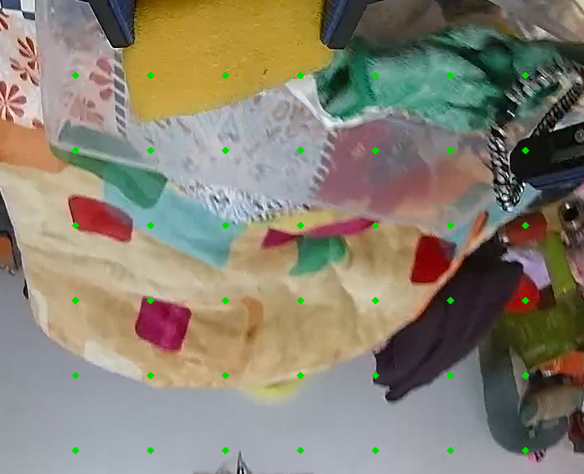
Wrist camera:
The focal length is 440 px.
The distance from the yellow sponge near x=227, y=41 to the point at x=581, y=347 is 67.2 in.
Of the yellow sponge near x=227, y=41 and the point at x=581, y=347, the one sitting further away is the point at x=581, y=347.
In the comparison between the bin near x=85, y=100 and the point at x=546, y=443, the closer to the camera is the bin near x=85, y=100.
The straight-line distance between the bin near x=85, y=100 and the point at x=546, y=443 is 81.8 in.
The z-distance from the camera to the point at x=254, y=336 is 28.4 in.
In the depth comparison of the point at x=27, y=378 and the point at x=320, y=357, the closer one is the point at x=320, y=357.
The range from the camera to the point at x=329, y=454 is 56.8 in.
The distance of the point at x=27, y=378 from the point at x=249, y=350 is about 40.9 in.
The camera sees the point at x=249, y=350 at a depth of 28.7 in.
